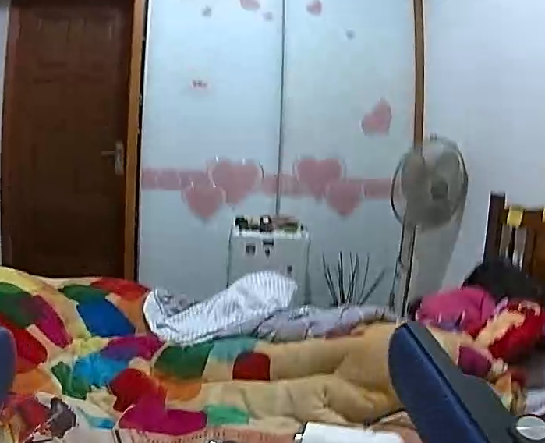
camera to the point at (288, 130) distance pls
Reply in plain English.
The depth of the point at (288, 130) is 242.8 centimeters.

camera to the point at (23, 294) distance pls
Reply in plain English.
The depth of the point at (23, 294) is 104.0 centimeters.

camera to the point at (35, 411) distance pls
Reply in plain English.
The depth of the point at (35, 411) is 69.0 centimeters.

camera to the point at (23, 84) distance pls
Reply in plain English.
The depth of the point at (23, 84) is 264.6 centimeters.

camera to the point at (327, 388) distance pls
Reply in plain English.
The depth of the point at (327, 388) is 92.4 centimeters.

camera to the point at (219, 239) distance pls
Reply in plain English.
The depth of the point at (219, 239) is 244.1 centimeters.

